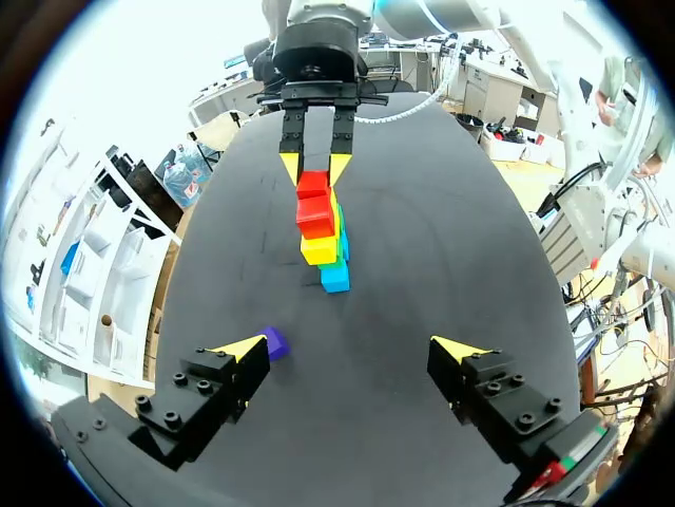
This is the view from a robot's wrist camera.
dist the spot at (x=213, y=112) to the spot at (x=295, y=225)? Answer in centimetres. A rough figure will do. That's roughly 330 centimetres.
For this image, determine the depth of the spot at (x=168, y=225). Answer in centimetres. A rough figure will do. About 151 centimetres from the camera.
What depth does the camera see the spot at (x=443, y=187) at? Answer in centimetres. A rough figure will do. Approximately 35 centimetres.
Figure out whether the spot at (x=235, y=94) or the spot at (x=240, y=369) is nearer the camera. The spot at (x=240, y=369) is closer.
